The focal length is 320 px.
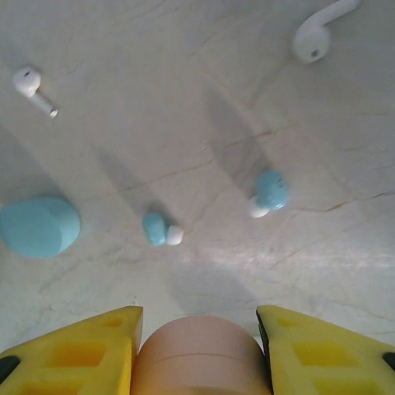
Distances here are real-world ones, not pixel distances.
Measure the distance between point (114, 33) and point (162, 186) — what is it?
9.2 centimetres

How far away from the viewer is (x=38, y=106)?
21.4 centimetres

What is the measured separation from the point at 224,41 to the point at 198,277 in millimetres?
144

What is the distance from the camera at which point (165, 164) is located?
0.198 m

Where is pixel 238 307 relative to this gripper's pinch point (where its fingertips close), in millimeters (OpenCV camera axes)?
(27, 38, 122)

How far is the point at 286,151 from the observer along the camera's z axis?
0.173 m

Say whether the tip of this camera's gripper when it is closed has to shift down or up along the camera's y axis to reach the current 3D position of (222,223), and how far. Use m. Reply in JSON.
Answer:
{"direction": "up", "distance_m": 0.020}

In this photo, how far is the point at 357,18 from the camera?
14.5 cm

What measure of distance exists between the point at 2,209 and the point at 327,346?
22.8 centimetres

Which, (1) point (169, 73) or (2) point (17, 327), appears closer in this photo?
(1) point (169, 73)

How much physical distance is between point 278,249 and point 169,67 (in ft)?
0.400

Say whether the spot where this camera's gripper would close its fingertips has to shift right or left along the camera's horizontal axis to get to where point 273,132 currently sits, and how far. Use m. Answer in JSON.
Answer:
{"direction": "right", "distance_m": 0.040}

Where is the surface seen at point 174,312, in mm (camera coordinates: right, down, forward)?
(-17, 84, 234)

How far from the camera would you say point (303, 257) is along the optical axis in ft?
0.621

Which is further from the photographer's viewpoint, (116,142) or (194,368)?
(116,142)

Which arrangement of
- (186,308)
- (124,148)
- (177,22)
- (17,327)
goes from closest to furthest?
(177,22) < (124,148) < (186,308) < (17,327)

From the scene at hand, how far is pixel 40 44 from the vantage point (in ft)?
0.654

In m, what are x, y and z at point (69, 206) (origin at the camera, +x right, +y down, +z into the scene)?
(-0.091, 0.007, 0.228)

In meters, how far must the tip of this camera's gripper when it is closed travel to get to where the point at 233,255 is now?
0.113

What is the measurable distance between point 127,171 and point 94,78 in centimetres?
6.0

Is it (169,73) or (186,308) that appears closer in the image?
(169,73)

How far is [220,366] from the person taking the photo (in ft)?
0.246

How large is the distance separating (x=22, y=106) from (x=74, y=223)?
8.8 centimetres

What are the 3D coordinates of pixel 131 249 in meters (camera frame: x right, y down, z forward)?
(-0.047, 0.036, 0.228)

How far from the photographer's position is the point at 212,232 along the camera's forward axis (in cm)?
20.3

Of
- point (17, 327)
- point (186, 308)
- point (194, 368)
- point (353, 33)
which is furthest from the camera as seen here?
point (17, 327)

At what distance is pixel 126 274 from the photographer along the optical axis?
0.237 metres
